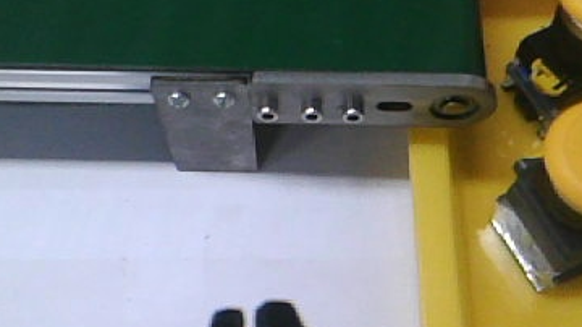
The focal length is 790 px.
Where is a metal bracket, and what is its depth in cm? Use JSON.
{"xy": [204, 112], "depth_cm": 28.1}
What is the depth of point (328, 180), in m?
0.323
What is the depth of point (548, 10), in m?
0.347
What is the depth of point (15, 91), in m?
0.277
